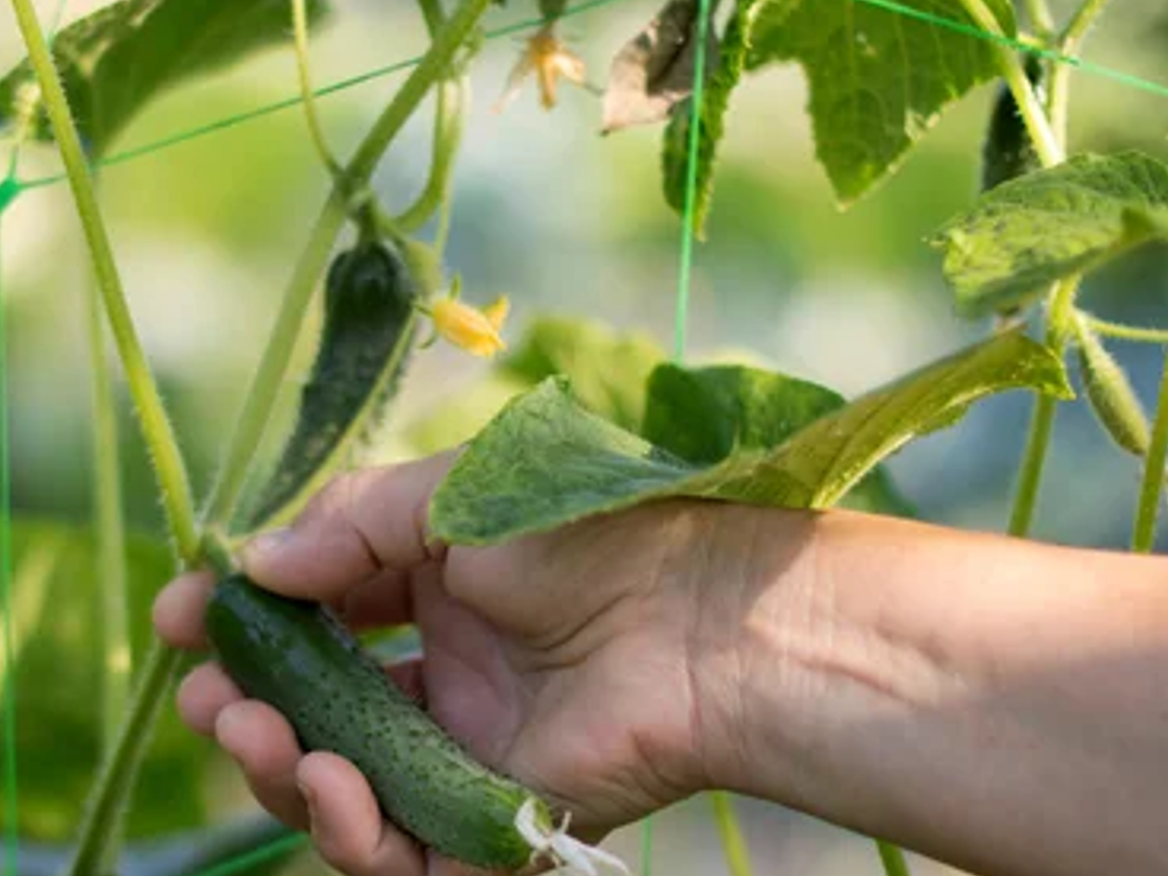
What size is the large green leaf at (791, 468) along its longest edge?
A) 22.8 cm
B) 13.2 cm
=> B)
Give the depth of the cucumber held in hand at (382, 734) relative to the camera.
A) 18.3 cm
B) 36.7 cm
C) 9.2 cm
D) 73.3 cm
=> D)
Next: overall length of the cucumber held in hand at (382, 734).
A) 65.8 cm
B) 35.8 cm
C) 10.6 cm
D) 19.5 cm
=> C)
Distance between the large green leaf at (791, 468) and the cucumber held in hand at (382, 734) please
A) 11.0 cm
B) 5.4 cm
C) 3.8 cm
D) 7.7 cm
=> A)
